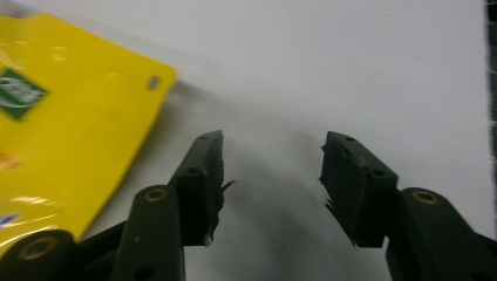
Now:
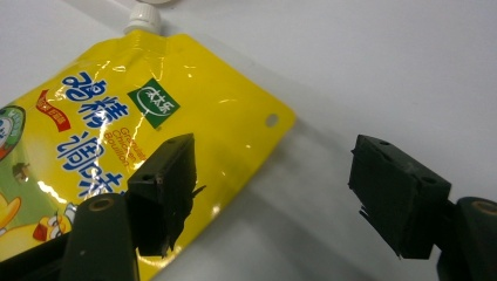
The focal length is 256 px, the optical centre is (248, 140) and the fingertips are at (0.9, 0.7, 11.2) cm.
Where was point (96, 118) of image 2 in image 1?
out of view
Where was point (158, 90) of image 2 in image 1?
[22, 80]
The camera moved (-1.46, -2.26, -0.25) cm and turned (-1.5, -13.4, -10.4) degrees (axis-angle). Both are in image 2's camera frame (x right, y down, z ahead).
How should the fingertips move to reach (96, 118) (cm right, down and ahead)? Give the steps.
Match in image 1: out of view, so can't triangulate
Depth by eye ≈ 14.2 cm
Right of the camera = (x - centre x) × depth / focal length = (96 - 248) × 14.2 / 256 = -8.4 cm
Down from the camera = (y - centre y) × depth / focal length = (118 - 140) × 14.2 / 256 = -1.2 cm
Offset = (right, down, depth) - fingertips = (-8.4, -1.2, 14.2) - (0.9, 0.7, 11.2) = (-9.3, -1.9, 3.0) cm
Would closing now pinch that exact spot? no
